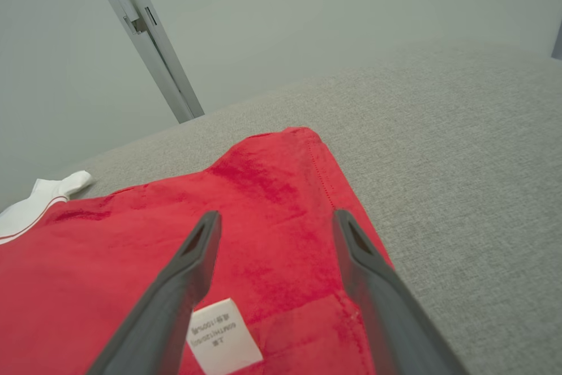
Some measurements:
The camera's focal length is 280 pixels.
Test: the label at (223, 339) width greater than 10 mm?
Yep
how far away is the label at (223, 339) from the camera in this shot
About 122 mm
